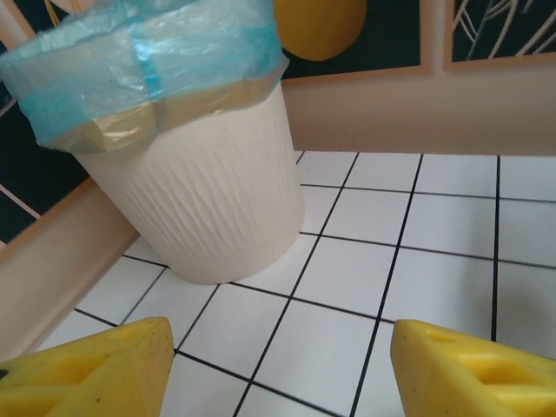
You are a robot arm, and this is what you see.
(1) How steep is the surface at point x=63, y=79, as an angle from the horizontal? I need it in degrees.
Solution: 71 degrees
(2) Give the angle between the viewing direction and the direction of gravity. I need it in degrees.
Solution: 52 degrees
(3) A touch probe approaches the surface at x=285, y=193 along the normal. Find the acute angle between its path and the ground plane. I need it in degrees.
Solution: 6 degrees
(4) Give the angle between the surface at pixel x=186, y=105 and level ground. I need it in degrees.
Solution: 75 degrees
